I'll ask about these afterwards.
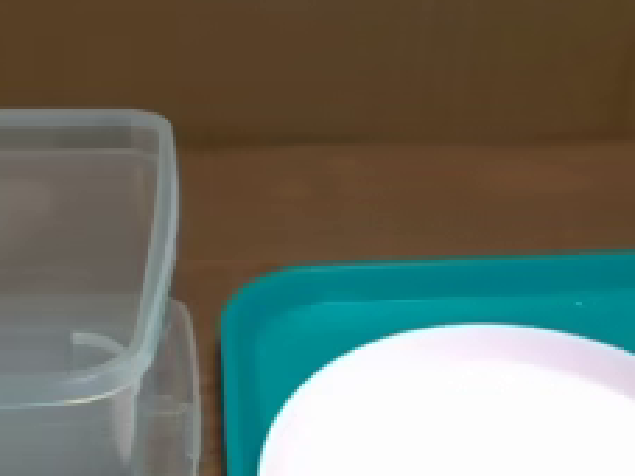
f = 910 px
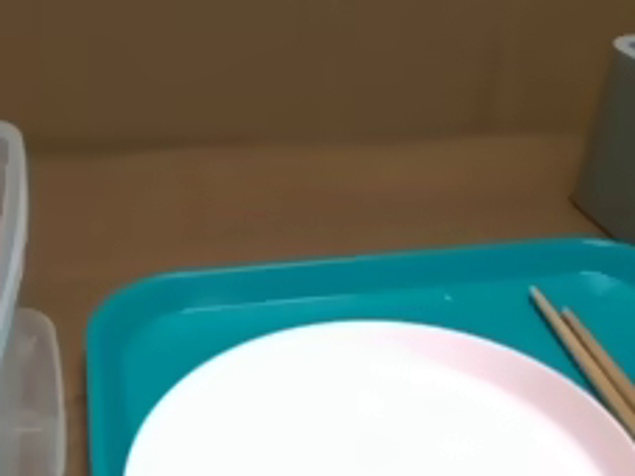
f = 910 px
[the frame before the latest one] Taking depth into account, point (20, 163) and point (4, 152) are 0.8 cm apart.
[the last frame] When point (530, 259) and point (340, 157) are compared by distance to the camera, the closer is point (530, 259).
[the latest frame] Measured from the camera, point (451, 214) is 55.2 cm away.
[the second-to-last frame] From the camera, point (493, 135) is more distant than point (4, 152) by 26.3 cm.
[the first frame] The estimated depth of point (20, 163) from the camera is 37.3 cm.
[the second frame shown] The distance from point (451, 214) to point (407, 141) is 11.1 cm.
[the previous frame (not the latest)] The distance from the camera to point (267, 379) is 39.2 cm.
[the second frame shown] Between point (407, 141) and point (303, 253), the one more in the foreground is point (303, 253).
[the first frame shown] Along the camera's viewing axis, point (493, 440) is 35.2 cm out.
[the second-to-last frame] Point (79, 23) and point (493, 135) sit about 28.3 cm from each other.
